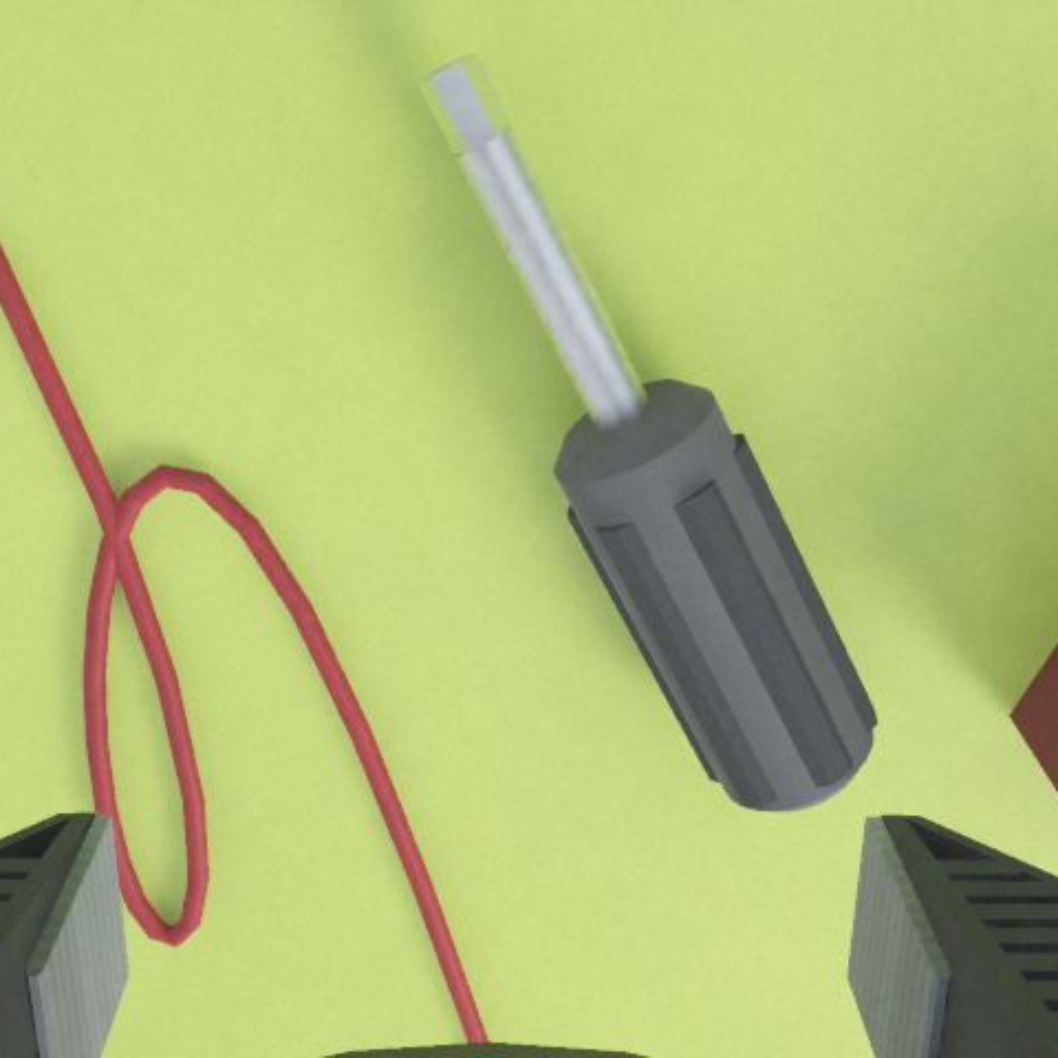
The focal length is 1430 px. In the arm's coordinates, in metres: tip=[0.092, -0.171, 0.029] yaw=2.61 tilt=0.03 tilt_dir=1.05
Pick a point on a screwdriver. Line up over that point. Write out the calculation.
Screwdriver: at (673, 510)
Where the gripper would land: (488, 483)
Gap right in the picture ≈ 0.024 m
Gap up in the picture ≈ 0.006 m
Picture right, in the arm's axes = (cos(yaw), sin(yaw)) = (cos(2.61), sin(2.61)) = (-0.862, 0.507)
Picture up, in the arm's axes = (-sin(yaw), cos(yaw)) = (-0.507, -0.862)
Move = gap right * picture right + gap up * picture up = 0.024 * (-0.862, 0.507) + 0.006 * (-0.507, -0.862) = (-0.024, 0.007) m
Goal = tip + move = (0.092, -0.171) + (-0.024, 0.007) = (0.068, -0.164) m
Length of the move = sqrt((-0.024)^2 + 0.007^2) = 0.025 m
Lined up before moving (within 0.02 m)? 0.025 >= 0.02, so no
